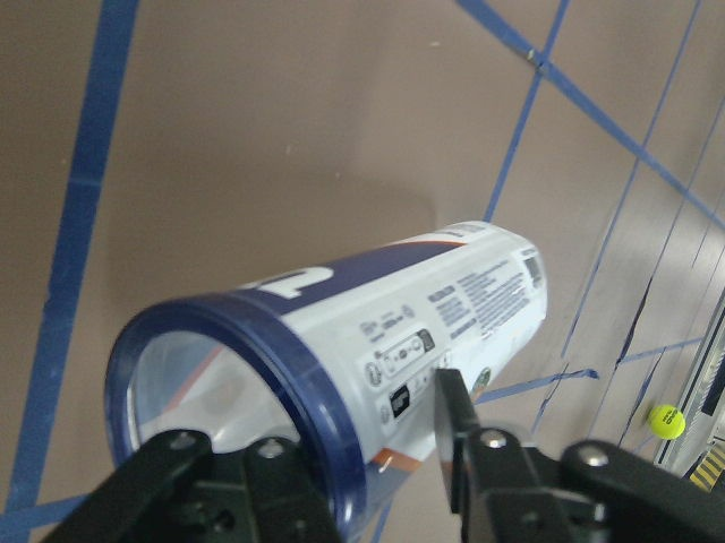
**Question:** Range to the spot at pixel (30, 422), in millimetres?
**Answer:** 175 mm.

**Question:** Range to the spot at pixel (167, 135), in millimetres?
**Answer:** 174 mm.

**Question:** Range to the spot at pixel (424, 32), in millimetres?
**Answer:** 243 mm.

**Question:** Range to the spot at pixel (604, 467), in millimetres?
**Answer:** 104 mm.

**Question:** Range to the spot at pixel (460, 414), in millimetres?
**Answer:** 131 mm.

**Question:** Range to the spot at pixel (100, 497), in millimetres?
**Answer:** 93 mm.

